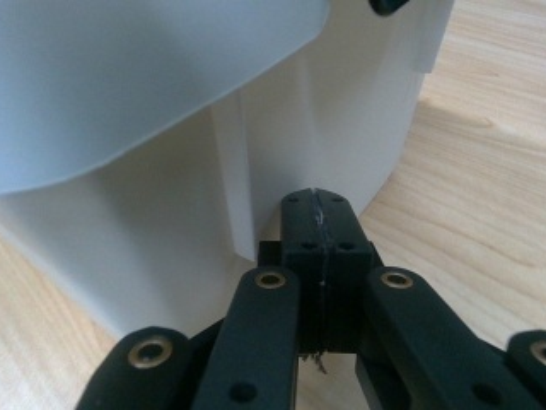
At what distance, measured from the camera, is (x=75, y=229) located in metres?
0.07

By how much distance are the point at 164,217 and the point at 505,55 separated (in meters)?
0.32

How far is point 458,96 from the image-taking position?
0.825 feet

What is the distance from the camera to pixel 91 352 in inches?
5.65

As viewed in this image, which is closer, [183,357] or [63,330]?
[183,357]

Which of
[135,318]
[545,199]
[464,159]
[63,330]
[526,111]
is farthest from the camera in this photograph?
[526,111]

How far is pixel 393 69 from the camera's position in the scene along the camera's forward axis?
0.14 m

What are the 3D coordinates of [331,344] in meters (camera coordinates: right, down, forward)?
(0.013, 0.032, 0.084)

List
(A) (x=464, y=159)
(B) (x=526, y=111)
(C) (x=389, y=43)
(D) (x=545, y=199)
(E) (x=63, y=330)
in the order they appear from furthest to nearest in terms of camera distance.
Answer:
(B) (x=526, y=111) > (A) (x=464, y=159) > (D) (x=545, y=199) > (E) (x=63, y=330) > (C) (x=389, y=43)

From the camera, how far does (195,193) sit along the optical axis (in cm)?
8.1

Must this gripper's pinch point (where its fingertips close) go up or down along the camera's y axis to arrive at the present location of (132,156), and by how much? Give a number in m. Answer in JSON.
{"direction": "up", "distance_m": 0.017}

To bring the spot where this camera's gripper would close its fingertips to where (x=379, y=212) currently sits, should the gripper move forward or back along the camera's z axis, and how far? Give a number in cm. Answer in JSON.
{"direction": "forward", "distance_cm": 7.2}

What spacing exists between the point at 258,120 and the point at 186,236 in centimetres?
3.1

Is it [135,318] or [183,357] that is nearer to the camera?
[183,357]

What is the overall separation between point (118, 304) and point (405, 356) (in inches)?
2.52

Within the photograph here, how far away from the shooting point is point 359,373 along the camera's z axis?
0.08 m

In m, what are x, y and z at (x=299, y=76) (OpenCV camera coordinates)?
(0.006, -0.029, 0.084)

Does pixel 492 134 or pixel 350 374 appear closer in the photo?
pixel 350 374

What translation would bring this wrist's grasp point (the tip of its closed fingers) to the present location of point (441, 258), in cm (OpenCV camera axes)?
(6.6, 1.6, 5.3)

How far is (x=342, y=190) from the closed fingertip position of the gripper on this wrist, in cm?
4.6

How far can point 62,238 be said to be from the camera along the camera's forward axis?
6.8 centimetres

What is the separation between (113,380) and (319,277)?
4.4cm

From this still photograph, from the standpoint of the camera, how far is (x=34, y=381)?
5.40 inches

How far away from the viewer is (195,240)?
0.09 meters

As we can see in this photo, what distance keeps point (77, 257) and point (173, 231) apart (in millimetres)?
19

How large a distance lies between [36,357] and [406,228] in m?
0.17

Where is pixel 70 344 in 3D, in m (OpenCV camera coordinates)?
(-0.080, 0.055, 0.146)
